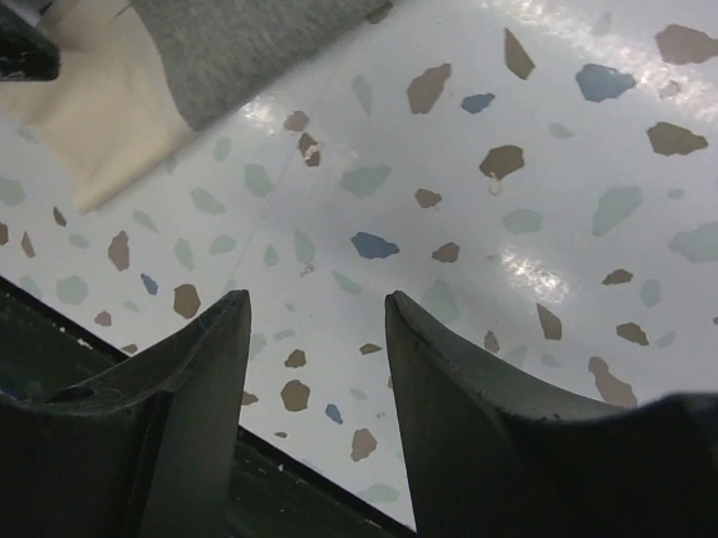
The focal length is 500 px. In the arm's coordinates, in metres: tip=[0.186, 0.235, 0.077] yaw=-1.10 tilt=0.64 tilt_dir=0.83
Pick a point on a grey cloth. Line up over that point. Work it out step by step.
Grey cloth: at (235, 1)
Going straight down, the gripper lands at: (357, 239)
Error right in the picture ≈ -0.044 m
Error up in the picture ≈ 0.092 m
Picture right, in the arm's axes = (cos(yaw), sin(yaw)) = (cos(-1.10), sin(-1.10)) = (0.454, -0.891)
Picture up, in the arm's axes = (-sin(yaw), cos(yaw)) = (0.891, 0.454)
Move = error right × picture right + error up × picture up = -0.044 × (0.454, -0.891) + 0.092 × (0.891, 0.454) = (0.062, 0.081) m
New position = tip + move = (0.186, 0.235) + (0.062, 0.081) = (0.248, 0.316) m
Distance to move = √(0.062² + 0.081²) = 0.102 m
Lined up before the move (within 0.02 m)? 0.102 ≥ 0.02, so no
